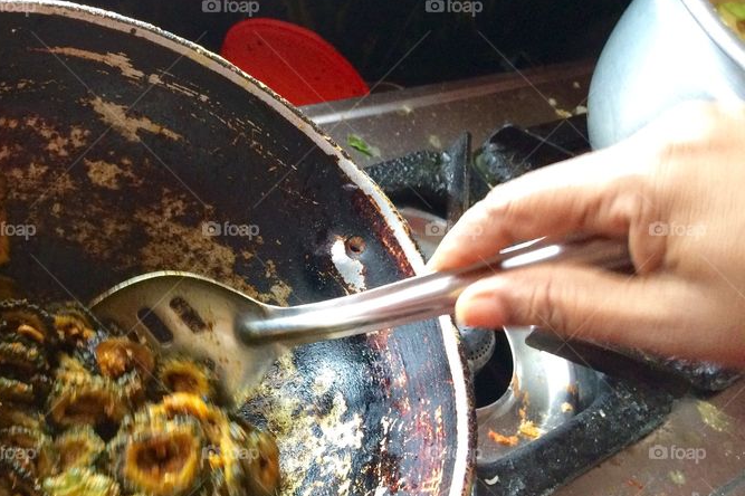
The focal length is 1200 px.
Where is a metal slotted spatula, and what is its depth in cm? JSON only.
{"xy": [287, 327], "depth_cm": 51.2}
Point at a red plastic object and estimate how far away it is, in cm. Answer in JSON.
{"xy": [292, 62], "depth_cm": 75.2}
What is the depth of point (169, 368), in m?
0.539
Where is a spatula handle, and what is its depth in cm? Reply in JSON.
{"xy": [422, 294], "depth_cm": 46.1}
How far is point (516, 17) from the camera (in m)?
0.861
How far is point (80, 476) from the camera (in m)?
0.491
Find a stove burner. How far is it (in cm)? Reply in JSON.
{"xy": [508, 369], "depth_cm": 62.1}
